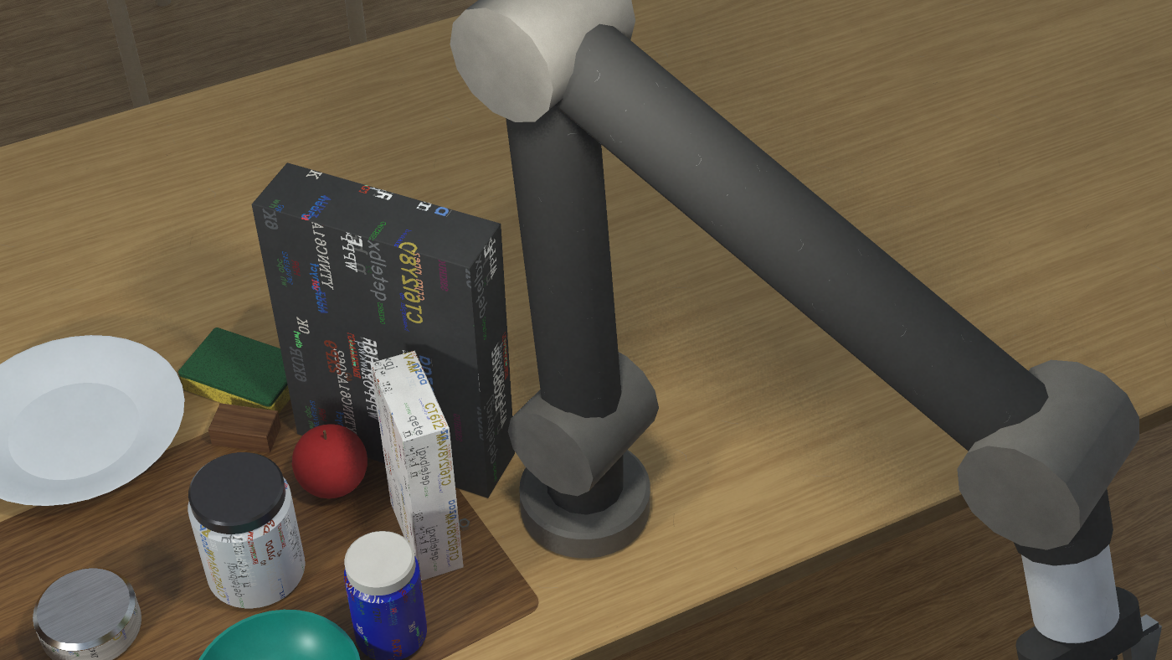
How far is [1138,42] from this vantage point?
6.641ft

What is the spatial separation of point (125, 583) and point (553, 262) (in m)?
0.48

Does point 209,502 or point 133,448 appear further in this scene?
point 133,448

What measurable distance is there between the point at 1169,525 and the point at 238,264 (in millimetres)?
1316

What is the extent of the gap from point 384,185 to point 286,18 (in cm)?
140.1

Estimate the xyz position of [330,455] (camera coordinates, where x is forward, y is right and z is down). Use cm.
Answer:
(150.4, -22.8, 11.2)

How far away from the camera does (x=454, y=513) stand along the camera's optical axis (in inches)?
56.39

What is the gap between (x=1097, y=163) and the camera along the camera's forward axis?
186.7 centimetres

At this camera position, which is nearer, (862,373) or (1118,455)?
(1118,455)

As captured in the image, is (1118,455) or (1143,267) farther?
(1143,267)

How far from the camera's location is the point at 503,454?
1.55 m

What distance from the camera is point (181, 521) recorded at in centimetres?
152.8

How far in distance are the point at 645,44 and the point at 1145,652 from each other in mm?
1026

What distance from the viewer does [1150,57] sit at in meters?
2.00

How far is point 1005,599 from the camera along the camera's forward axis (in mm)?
2212

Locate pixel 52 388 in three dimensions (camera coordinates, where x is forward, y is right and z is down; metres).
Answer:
(1.638, -0.518, 0.057)

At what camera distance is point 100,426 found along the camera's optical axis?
1603mm
